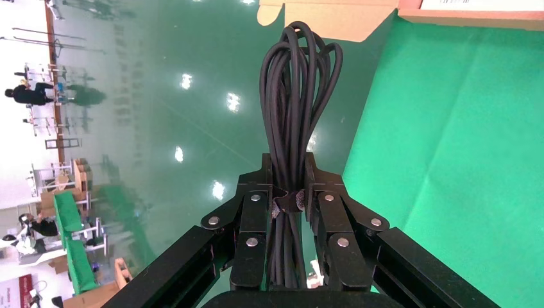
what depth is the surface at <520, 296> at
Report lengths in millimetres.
~298 millimetres

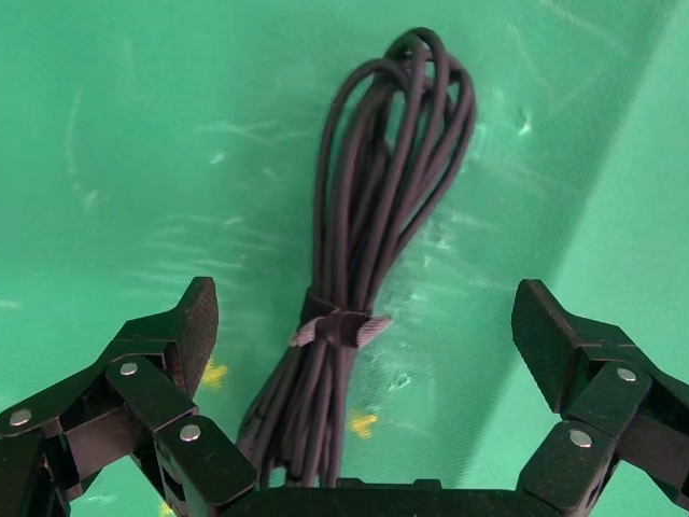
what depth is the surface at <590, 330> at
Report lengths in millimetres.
~124 millimetres

